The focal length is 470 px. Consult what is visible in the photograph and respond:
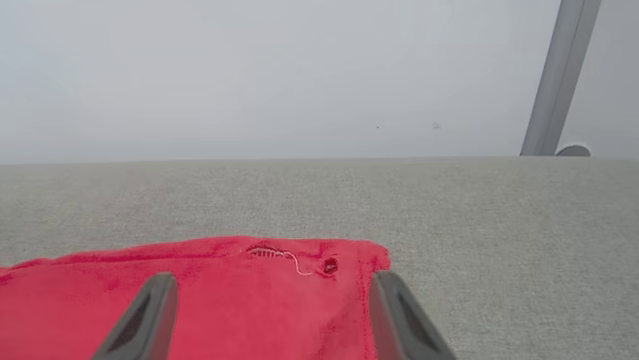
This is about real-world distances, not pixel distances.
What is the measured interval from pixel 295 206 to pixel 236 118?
0.26 metres

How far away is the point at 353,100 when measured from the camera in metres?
0.56

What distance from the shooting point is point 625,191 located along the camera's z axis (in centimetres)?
37.1

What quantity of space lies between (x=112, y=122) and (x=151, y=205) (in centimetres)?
27.3

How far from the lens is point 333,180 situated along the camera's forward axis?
0.37 meters

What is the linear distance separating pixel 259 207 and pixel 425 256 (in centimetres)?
11.6

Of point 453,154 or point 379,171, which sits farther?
point 453,154

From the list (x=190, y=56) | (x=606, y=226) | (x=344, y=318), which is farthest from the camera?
(x=190, y=56)

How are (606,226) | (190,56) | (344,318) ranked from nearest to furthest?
(344,318)
(606,226)
(190,56)

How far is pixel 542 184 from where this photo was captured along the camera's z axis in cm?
37.6

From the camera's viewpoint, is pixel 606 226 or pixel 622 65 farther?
pixel 622 65

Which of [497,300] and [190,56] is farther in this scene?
[190,56]

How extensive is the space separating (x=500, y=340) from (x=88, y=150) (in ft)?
1.70

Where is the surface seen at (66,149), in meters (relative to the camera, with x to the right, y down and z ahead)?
(-0.323, -0.040, 0.573)

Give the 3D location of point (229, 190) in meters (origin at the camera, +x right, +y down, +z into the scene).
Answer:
(-0.069, 0.008, 0.357)

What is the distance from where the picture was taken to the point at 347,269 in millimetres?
271

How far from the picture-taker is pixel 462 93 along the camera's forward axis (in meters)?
0.56

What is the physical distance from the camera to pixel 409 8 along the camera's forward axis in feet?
1.66

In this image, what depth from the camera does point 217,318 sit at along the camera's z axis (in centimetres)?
24.3

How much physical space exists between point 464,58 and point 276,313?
395mm

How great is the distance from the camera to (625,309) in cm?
26.4

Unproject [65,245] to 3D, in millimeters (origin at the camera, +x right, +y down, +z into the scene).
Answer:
(-168, 43, 294)

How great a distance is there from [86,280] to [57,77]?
0.36m
